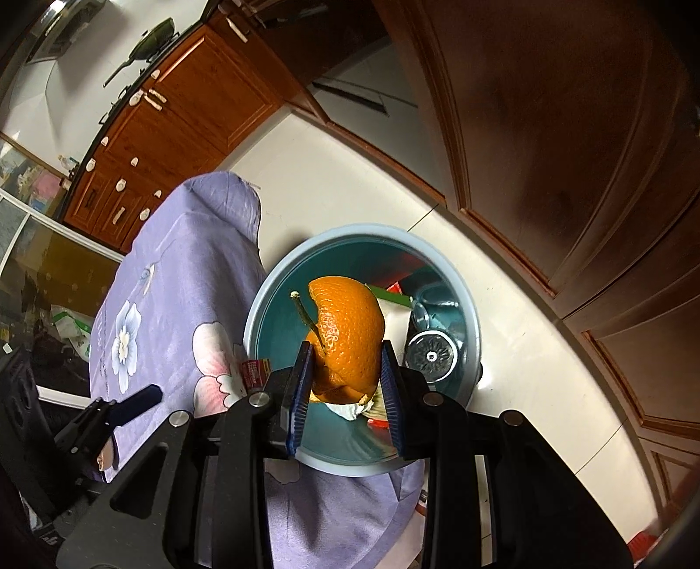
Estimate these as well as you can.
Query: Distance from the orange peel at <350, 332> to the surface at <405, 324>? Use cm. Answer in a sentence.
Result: I get 19.4 cm.
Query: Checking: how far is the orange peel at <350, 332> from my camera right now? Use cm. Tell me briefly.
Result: About 10.7 cm.
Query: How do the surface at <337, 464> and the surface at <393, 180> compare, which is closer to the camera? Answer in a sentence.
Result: The nearer one is the surface at <337, 464>.
